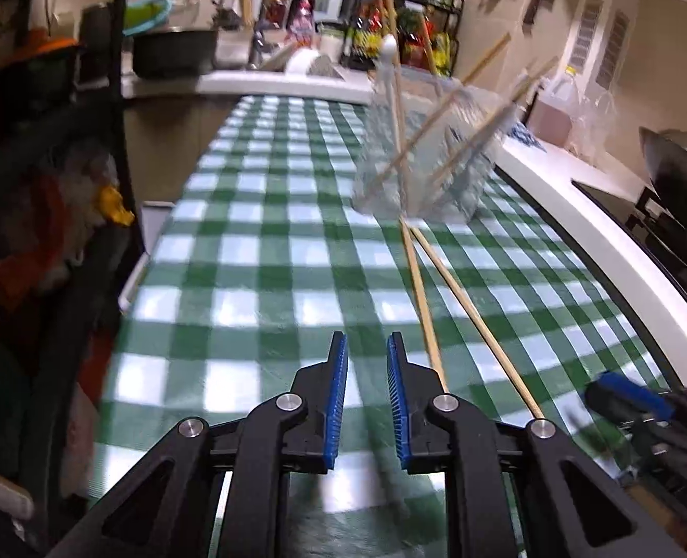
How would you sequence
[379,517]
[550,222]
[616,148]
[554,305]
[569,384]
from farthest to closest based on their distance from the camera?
1. [616,148]
2. [550,222]
3. [554,305]
4. [569,384]
5. [379,517]

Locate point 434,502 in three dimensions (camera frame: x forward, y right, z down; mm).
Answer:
(133, 44, 118)

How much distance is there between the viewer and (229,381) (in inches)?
6.69

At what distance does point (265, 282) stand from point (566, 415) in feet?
0.806

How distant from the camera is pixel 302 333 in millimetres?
204

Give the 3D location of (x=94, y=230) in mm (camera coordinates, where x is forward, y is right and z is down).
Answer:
(660, -673, -117)

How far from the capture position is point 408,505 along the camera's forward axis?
0.429 feet

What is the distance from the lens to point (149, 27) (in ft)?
2.156

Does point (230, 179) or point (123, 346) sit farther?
point (230, 179)

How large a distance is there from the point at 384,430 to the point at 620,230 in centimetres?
44.0

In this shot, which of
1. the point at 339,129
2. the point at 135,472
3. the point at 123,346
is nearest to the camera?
the point at 135,472

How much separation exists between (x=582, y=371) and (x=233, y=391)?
26.6 centimetres

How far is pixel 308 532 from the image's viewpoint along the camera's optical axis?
0.380ft

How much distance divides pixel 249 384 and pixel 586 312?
0.322 meters

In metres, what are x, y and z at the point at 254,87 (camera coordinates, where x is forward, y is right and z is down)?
(0.608, -0.210, -0.426)

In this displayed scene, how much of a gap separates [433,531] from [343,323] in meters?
0.145

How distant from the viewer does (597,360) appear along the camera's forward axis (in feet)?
0.718

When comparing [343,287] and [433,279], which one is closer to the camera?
[343,287]

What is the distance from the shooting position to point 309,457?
66 mm

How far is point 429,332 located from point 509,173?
405mm

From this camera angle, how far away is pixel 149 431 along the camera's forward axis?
135mm

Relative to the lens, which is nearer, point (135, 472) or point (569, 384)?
point (135, 472)

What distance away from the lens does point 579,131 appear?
25.96 inches
